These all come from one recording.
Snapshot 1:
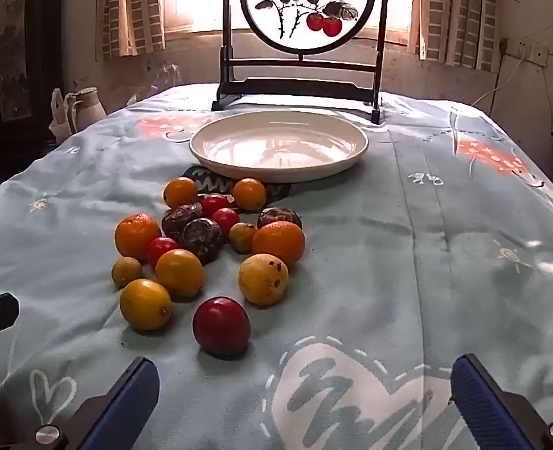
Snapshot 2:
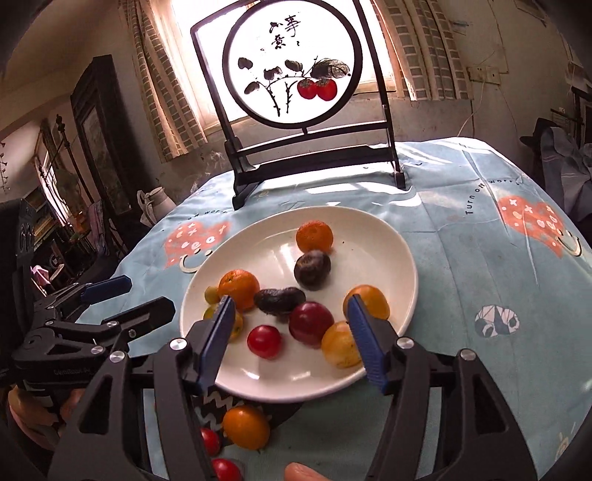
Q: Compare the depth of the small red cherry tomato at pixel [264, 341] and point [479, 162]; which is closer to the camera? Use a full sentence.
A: The closer one is the small red cherry tomato at pixel [264, 341].
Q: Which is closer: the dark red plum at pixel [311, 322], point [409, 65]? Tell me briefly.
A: the dark red plum at pixel [311, 322]
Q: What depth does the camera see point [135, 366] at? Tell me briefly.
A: The depth is 62 millimetres.
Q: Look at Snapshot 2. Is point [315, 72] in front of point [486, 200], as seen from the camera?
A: no
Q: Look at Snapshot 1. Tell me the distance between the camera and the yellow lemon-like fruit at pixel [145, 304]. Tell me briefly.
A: 230 millimetres from the camera.
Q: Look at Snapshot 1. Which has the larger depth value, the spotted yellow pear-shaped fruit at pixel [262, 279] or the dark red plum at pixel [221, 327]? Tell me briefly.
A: The spotted yellow pear-shaped fruit is the farther one.
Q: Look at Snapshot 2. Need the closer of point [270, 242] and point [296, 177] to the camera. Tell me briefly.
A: Point [270, 242], by the look of it.
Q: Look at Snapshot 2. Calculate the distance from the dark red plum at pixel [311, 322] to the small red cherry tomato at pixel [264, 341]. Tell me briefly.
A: Roughly 44 millimetres.
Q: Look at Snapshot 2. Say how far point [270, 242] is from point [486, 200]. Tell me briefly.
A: My estimate is 341 millimetres.
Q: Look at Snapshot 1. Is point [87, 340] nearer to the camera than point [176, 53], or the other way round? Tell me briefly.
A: Looks like point [87, 340].
